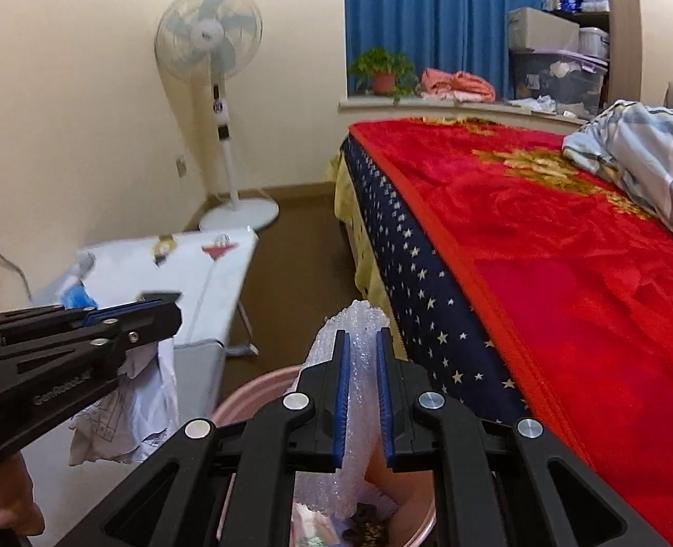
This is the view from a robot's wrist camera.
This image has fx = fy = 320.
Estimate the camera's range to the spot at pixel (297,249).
approx. 4.2 feet
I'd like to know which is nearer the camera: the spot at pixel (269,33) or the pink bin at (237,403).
the pink bin at (237,403)
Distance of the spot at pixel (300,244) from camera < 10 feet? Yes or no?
yes
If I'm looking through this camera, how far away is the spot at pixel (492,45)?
approx. 5.5 feet
